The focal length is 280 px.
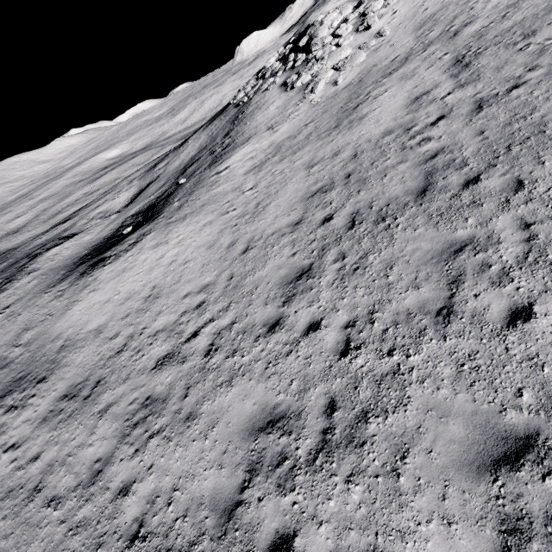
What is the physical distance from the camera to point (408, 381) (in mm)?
5328

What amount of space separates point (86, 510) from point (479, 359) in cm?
921

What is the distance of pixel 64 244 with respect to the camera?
23.4m

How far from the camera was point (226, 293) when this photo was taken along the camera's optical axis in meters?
9.57

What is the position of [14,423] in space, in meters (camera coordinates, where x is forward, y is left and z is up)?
(9.79, 9.28, -5.22)

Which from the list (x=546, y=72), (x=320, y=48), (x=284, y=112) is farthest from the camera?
(x=320, y=48)

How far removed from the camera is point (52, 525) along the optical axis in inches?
259

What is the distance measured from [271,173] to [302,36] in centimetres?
1985

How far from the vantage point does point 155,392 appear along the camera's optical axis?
8.11 metres

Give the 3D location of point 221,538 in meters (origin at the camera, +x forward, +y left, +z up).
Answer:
(5.02, 1.00, -4.77)

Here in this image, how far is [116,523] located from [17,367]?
10.3 m

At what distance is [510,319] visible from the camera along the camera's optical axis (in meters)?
5.18

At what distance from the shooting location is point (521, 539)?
11.7 ft

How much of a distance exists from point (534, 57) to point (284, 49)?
23.4 m

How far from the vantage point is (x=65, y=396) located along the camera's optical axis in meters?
9.65

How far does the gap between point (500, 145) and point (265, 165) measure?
33.1 feet

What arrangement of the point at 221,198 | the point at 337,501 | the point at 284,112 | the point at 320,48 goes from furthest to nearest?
the point at 320,48, the point at 284,112, the point at 221,198, the point at 337,501

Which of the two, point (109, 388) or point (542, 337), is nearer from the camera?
point (542, 337)

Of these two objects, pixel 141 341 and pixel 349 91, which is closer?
pixel 141 341

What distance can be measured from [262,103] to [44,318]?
66.6ft

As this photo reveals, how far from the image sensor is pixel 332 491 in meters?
4.75

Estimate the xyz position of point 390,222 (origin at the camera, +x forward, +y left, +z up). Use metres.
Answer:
(8.05, -3.34, 1.57)

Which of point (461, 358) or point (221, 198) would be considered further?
point (221, 198)
